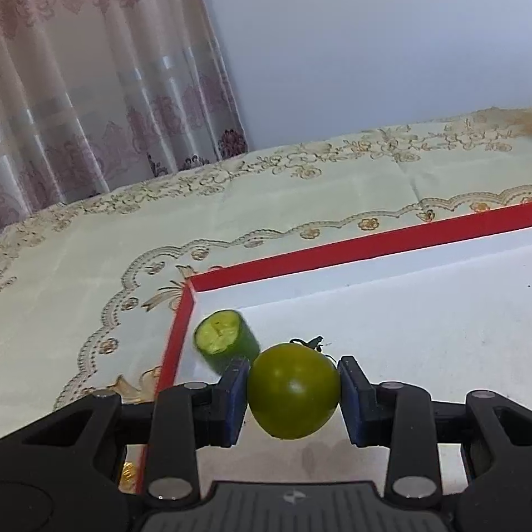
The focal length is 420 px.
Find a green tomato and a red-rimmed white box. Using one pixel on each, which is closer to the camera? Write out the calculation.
Green tomato: pixel (294, 392), depth ≈ 12.6 cm
Red-rimmed white box: pixel (353, 244), depth ≈ 28.6 cm
Compare the depths: 12.6 < 28.6
Answer: green tomato
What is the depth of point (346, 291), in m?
0.291
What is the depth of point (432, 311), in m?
0.257
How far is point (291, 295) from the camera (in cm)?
29.7
